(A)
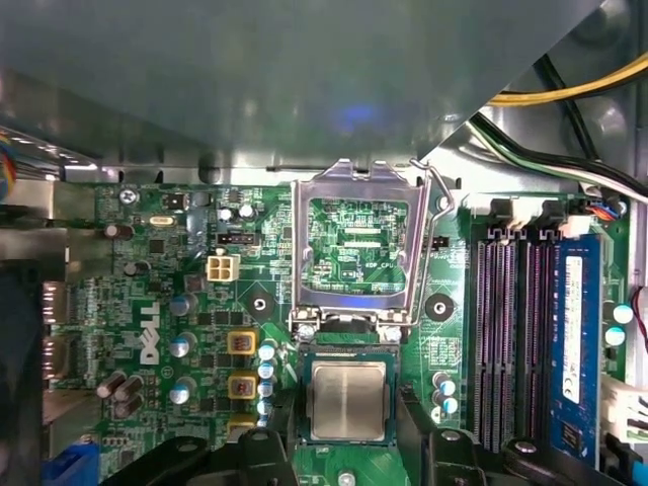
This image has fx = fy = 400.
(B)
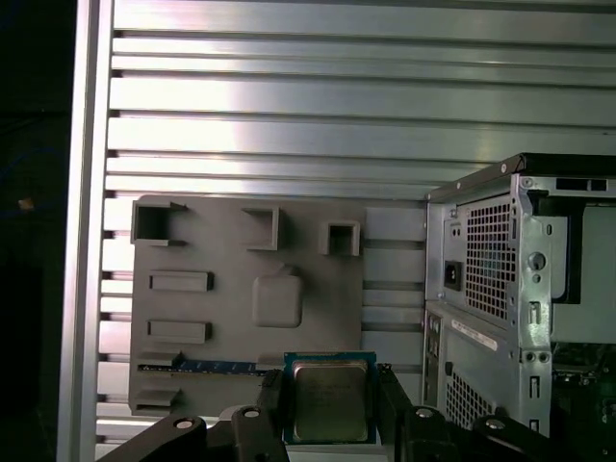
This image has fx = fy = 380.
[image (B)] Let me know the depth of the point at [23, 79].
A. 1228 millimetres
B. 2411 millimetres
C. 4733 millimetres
A

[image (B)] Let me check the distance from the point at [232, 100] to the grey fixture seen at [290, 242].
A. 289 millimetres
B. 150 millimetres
B

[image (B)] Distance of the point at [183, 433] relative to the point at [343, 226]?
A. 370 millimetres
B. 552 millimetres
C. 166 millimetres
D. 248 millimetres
D

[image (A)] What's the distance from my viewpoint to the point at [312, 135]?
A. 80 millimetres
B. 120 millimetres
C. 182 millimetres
B

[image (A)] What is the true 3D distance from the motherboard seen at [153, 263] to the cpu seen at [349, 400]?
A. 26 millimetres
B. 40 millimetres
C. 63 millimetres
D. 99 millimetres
D

